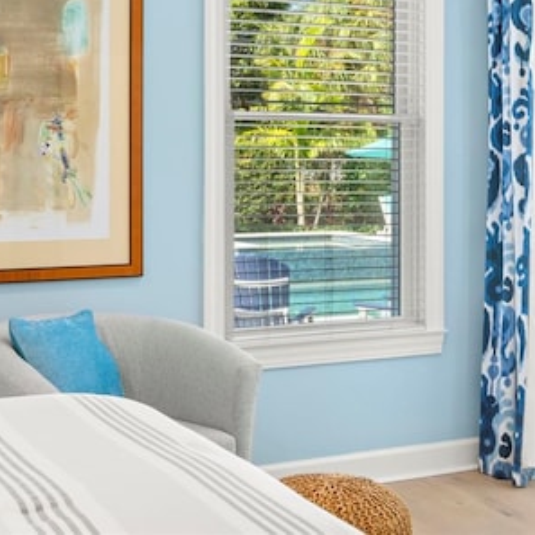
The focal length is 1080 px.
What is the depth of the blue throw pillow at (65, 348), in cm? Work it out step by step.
Endpoints: (8, 320), (124, 395)
Physical span ≈ 44.1 cm
Apparent span = √((124 − 8)² + (395 − 320)²) = 138 px
Depth = focal length × physical span ÷ apparent span = 1080 × 44.1 ÷ 138 = 345.1 cm
